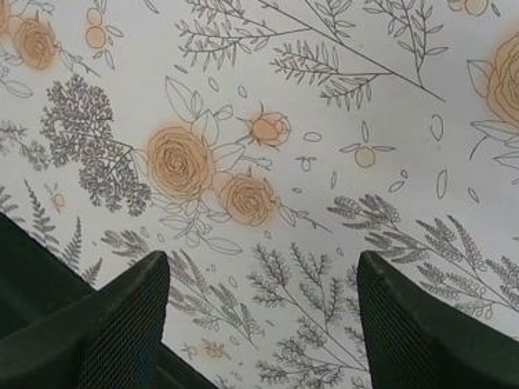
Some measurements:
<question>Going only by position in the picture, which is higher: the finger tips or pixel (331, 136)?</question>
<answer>pixel (331, 136)</answer>
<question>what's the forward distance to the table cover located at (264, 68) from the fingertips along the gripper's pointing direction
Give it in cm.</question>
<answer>12.1 cm</answer>
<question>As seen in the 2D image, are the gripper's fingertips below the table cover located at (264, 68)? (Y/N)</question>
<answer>Y</answer>
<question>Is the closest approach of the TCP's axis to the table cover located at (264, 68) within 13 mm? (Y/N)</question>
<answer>N</answer>
